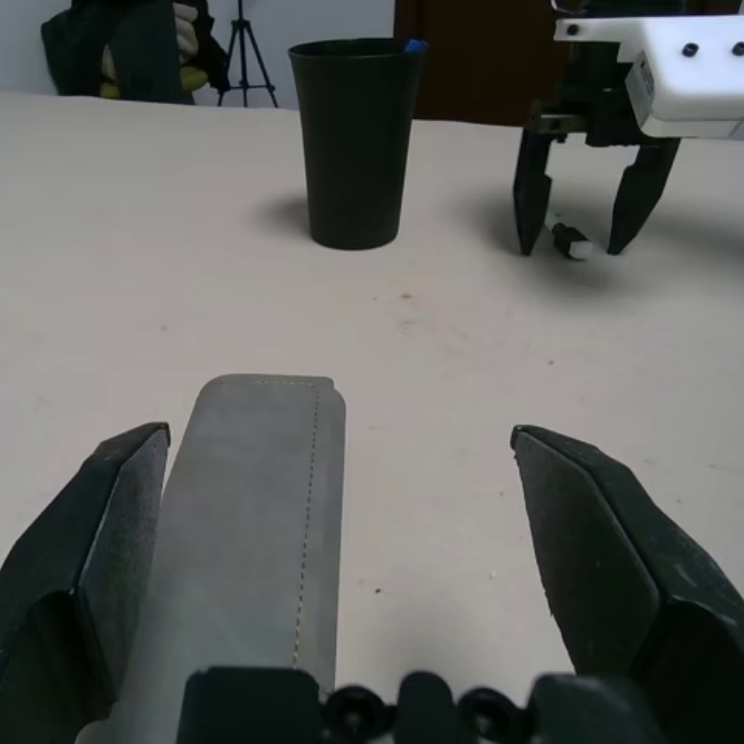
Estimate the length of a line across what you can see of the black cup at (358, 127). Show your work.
Physical span ≈ 13.3 cm
Edges: (358, 39), (358, 248)
Span in the image = 248 − 39 = 209 px
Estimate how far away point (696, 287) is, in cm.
33.1
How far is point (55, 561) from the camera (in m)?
0.078
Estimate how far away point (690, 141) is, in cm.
55.8
